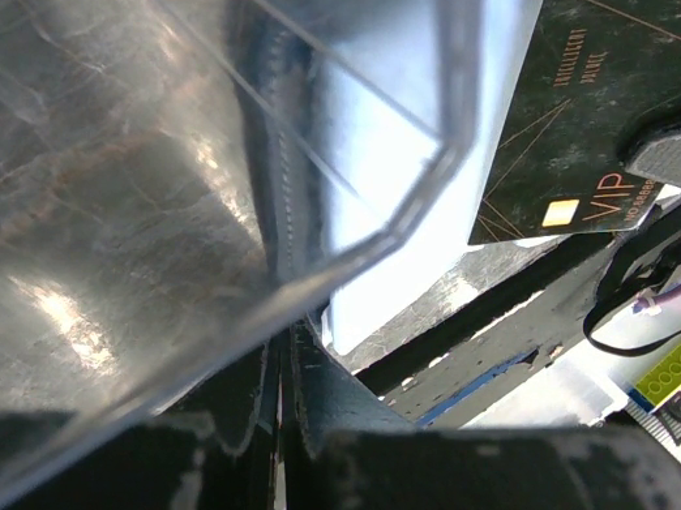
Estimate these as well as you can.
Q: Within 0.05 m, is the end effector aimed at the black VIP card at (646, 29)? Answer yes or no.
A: No.
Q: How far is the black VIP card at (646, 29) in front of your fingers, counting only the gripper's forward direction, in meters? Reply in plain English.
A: 0.032 m forward.
